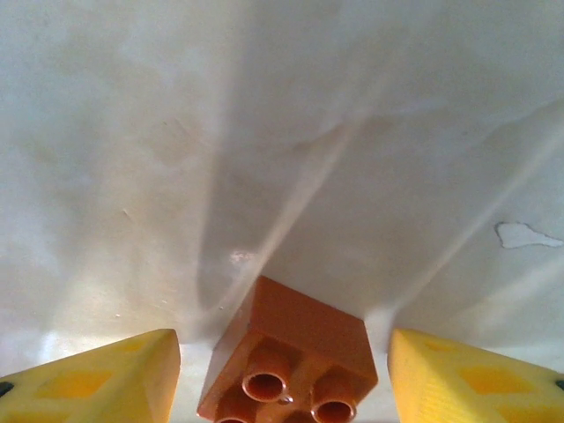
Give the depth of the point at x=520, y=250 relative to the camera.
~82 millimeters.

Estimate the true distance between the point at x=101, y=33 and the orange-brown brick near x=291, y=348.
~74 millimeters.

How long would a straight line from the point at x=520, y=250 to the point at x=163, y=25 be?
~92 millimeters.

